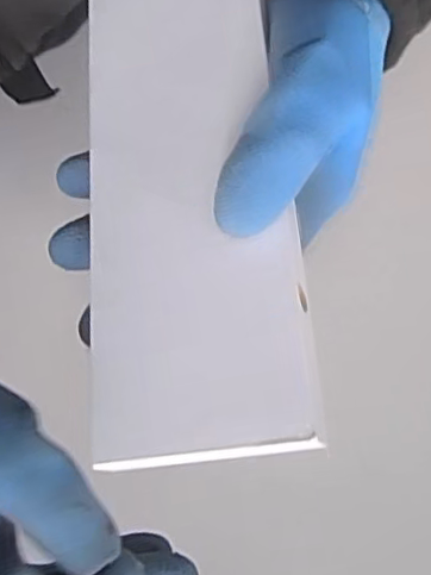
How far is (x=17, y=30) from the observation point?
0.307 m

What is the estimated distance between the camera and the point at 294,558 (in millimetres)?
437

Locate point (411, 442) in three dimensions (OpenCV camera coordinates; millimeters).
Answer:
(130, 102, 459)

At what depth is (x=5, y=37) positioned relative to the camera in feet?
0.998

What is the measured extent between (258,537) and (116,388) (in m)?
0.235

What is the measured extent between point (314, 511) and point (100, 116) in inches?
11.54

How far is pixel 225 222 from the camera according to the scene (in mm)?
231

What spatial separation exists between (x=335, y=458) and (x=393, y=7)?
0.971 ft

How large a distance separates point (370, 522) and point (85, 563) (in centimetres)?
25.4

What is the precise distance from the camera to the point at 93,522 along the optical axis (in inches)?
9.69

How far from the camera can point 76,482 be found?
0.244 metres

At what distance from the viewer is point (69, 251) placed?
0.914ft

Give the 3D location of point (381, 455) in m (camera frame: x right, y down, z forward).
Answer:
(0.110, 0.110, 0.459)

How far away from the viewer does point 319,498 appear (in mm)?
450

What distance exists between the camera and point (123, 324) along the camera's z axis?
0.843ft

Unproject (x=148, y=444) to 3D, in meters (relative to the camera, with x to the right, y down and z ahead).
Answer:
(-0.024, 0.055, 0.241)

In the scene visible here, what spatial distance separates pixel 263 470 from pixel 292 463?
20 mm

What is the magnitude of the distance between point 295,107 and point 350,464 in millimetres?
299
